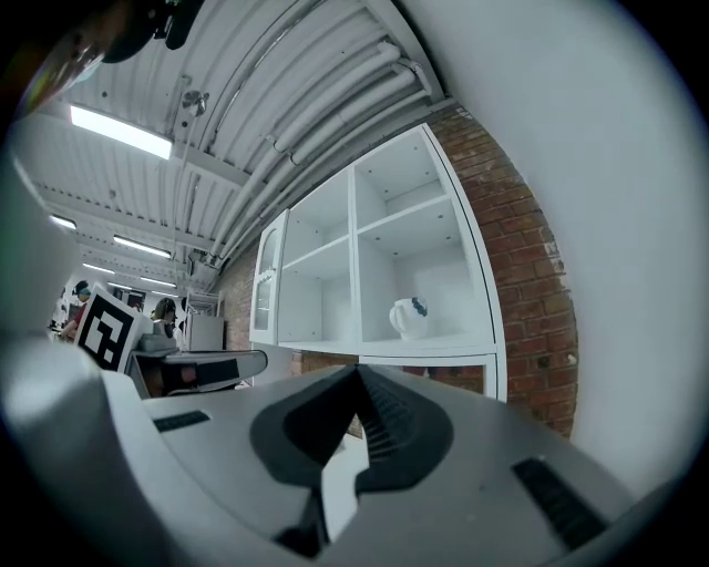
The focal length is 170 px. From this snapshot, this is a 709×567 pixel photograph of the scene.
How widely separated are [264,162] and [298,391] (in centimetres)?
157.4

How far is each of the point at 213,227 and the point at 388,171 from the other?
10.686 feet

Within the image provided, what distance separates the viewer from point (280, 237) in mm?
741

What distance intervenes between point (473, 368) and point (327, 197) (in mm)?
894

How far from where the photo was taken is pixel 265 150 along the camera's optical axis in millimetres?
1312

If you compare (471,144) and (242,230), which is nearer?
(471,144)

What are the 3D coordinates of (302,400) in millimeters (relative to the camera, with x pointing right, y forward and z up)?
(-23, 61, -50)

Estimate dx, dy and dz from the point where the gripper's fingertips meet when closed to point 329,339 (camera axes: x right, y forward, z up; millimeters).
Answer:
(-122, 668, -220)

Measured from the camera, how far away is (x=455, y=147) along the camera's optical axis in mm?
629

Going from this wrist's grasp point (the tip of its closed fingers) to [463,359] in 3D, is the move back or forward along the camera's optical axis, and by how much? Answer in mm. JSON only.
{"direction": "forward", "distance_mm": 144}

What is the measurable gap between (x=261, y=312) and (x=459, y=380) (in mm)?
870

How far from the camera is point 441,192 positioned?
57.8cm

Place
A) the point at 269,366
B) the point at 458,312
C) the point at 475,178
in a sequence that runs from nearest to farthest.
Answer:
the point at 458,312 < the point at 475,178 < the point at 269,366

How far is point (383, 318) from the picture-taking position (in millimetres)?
489

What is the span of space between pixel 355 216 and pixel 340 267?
0.27 meters

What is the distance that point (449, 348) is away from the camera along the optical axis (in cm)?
27.0

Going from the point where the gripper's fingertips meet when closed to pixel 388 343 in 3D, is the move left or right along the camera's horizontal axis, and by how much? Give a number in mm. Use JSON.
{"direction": "right", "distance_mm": 76}

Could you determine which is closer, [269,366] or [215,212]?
[269,366]

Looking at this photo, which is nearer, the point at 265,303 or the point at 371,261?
the point at 371,261

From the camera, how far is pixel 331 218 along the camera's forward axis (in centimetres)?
86.0

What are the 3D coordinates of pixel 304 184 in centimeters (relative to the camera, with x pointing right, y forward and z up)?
(-51.1, 145.6, 96.2)

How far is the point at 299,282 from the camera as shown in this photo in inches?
30.00

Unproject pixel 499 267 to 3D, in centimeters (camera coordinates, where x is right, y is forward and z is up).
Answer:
(48.5, 46.7, 5.2)

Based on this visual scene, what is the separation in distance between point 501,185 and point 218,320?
3.52 meters

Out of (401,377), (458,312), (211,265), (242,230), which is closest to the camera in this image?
(401,377)

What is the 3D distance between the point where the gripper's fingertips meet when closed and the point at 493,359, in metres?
0.27

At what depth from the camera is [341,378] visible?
9.5 cm
